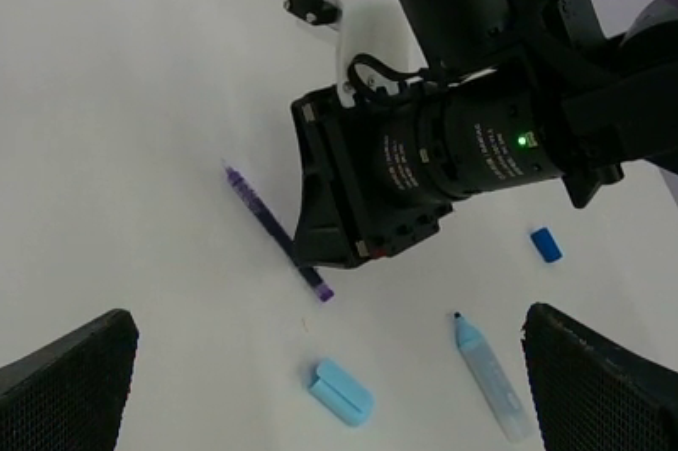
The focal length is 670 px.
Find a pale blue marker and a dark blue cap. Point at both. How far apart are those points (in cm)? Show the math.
Pale blue marker: at (482, 361), depth ~ 48.8 cm
Dark blue cap: at (546, 244), depth ~ 61.5 cm
Difference across the image ~ 12.3 cm
Depth difference = 61.5 - 48.8 = 12.7 cm
Total distance = sqrt(difference across the image**2 + depth difference**2) = sqrt(12.3**2 + 12.7**2) = 17.7 cm
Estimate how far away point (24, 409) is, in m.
0.096
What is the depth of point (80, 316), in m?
0.359
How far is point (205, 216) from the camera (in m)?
0.438
